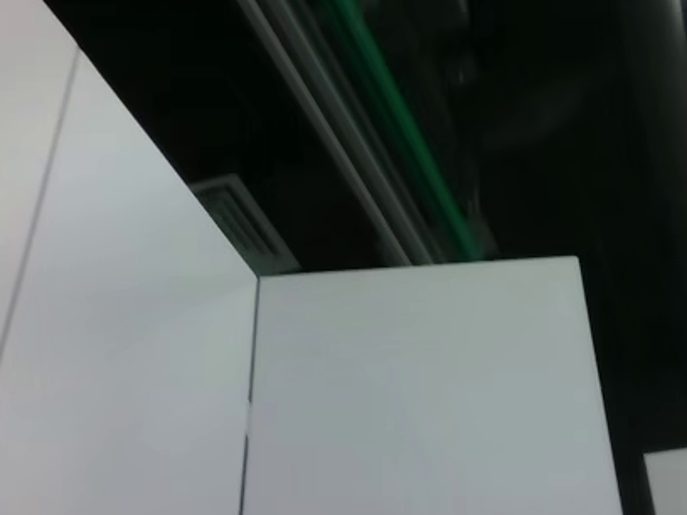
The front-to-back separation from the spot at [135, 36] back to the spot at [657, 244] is 93cm.
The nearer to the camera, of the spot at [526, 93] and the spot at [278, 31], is the spot at [278, 31].
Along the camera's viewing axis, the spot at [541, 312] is 126cm out.
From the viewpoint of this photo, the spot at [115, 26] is 306cm away.
